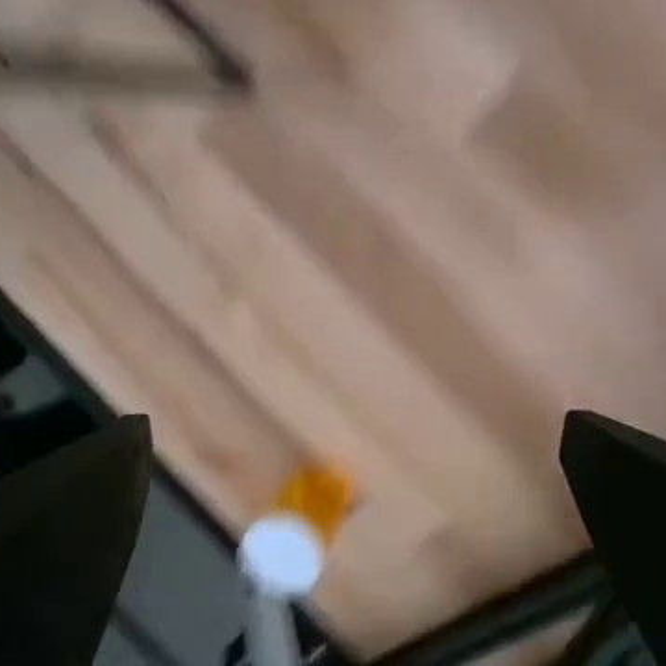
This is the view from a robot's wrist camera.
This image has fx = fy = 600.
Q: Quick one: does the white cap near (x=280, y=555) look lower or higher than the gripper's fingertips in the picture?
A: lower
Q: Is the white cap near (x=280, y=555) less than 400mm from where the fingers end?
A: yes
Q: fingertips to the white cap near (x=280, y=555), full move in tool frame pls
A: 26mm to the left, then 161mm down, then 154mm forward
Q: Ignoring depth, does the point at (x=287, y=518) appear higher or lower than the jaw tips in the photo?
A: lower
